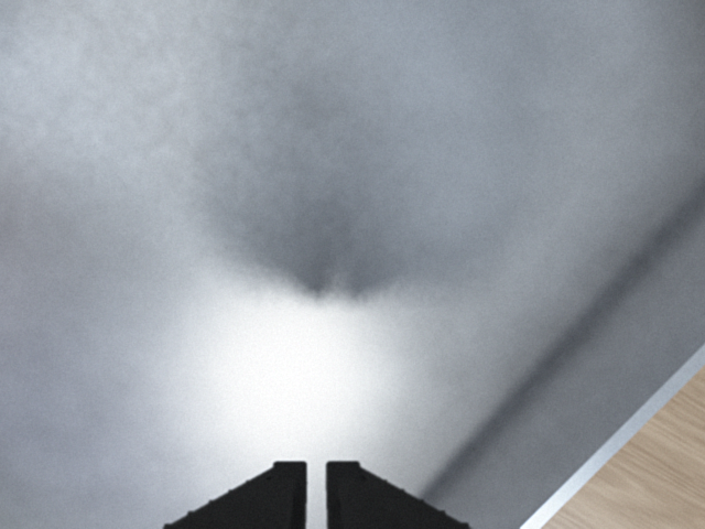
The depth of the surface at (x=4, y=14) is 108mm.
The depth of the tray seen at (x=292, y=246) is 130mm.
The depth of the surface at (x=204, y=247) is 128mm.
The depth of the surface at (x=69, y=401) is 137mm.
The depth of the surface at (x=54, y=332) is 131mm.
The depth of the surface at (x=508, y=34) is 120mm.
